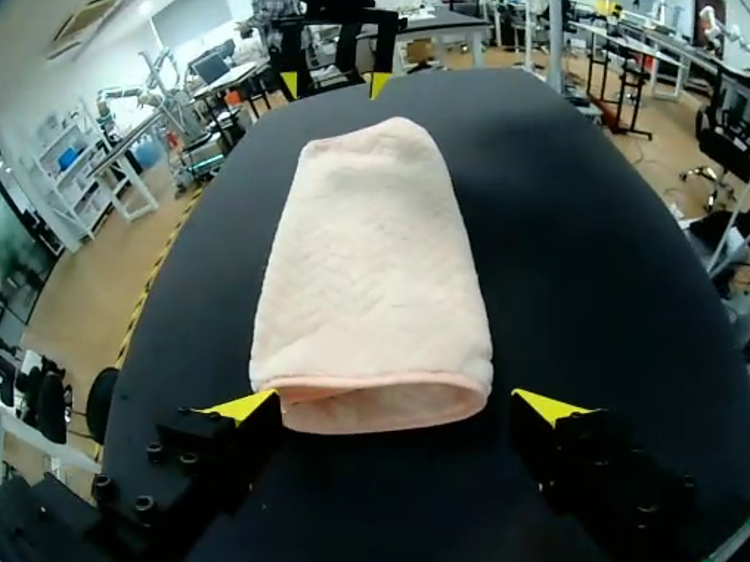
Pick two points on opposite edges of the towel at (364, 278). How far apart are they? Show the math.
Actual size ≈ 16.6 cm
Opposite edges: (260, 295), (473, 262)
Apparent size = √((473 − 260)² + (295 − 262)²) = 216 px
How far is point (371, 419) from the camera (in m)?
0.19
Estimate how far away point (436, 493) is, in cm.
16.2
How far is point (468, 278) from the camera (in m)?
0.22
